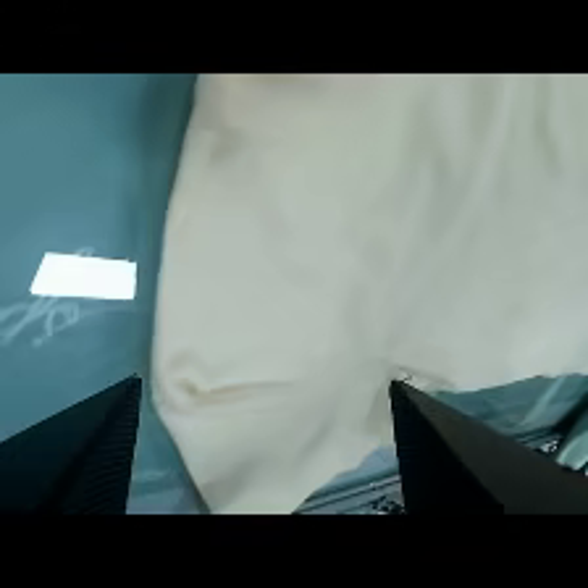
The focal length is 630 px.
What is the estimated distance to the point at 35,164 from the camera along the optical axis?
19.0 centimetres

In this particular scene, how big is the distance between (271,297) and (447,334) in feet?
0.59

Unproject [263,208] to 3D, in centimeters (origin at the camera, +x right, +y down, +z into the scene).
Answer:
(-0.4, -3.7, 24.6)

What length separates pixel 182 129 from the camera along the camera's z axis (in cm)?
21.1

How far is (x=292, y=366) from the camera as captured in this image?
33.1 cm

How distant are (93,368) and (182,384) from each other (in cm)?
4.6

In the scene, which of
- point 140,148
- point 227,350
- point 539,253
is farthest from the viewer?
point 539,253

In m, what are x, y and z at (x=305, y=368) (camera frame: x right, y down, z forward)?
(0.017, 0.035, 0.340)

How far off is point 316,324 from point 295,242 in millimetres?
62

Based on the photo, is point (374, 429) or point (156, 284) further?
point (374, 429)

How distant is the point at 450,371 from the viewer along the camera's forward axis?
0.46m

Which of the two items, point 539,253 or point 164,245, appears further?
point 539,253

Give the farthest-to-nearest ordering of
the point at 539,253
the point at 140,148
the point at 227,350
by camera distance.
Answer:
the point at 539,253
the point at 227,350
the point at 140,148

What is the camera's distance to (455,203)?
0.33 metres

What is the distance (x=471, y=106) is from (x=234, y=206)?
0.13 metres

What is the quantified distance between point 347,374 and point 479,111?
16.2 cm

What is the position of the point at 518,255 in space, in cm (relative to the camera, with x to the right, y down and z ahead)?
(15.8, -3.1, 40.8)

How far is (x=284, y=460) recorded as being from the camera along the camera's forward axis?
0.40 meters

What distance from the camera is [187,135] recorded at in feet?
0.69

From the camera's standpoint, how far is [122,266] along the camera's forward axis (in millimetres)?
229

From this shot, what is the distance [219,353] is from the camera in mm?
286

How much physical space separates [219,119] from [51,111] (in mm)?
54
